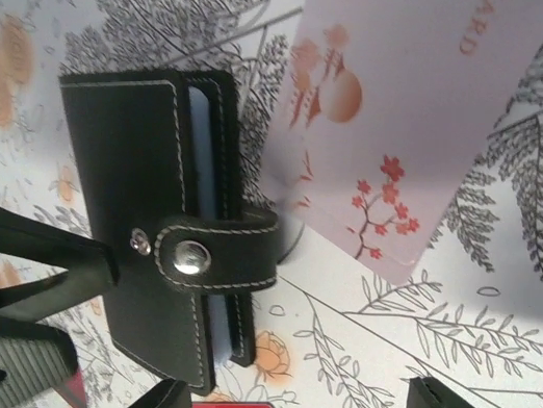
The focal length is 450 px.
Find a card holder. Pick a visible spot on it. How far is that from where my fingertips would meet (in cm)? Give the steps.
Where the fingertips would meet: at (304, 402), depth ≈ 9.5 cm
Card holder: at (190, 257), depth ≈ 11.8 cm
Forward = object depth − fingertip depth = 11.8 − 9.5 = 2.3 cm
Right of the fingertips ≈ -3.0 cm
Down from the fingertips ≈ -3.0 cm
Distance = √(forward² + right² + down²) = √(2.3² + (-3.0)² + (-3.0)²) = 4.8 cm
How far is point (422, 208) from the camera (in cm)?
10.6
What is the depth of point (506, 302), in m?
0.102
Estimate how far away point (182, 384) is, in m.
0.090
